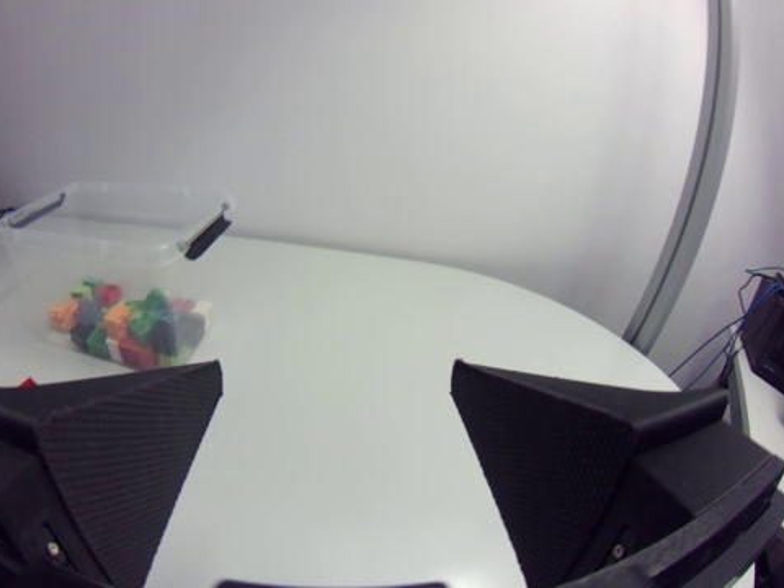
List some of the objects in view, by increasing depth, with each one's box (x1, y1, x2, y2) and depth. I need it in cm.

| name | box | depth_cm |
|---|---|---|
| colorful toy block | [95, 284, 122, 309] | 33.0 |
| colorful toy block | [144, 287, 168, 312] | 33.0 |
| colorful toy block | [77, 297, 101, 325] | 35.1 |
| colorful toy block | [103, 302, 131, 341] | 35.2 |
| colorful toy block | [47, 299, 78, 332] | 36.8 |
| colorful toy block | [118, 338, 157, 369] | 37.7 |
| colorful toy block | [87, 325, 111, 359] | 37.8 |

